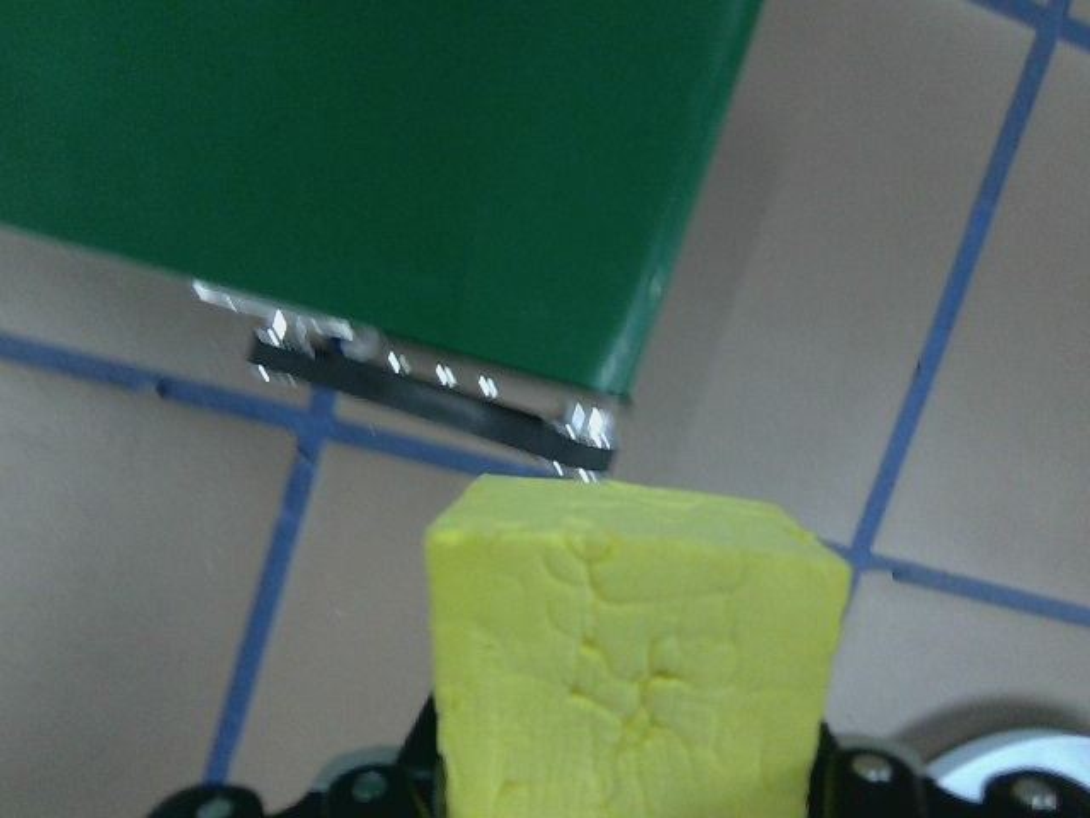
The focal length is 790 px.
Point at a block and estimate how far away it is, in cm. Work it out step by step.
Position in the image: (634, 638)
Edge pixels: (435, 647), (835, 647)
Size in pixels = 835 - 435 = 400 px
True size ~ 5.7 cm
Depth = focal length * true size / size in pixels = 790 * 5.7 / 400 = 11.3 cm
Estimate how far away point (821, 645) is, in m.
0.111
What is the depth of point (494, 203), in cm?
23.8
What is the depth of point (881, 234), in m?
0.330
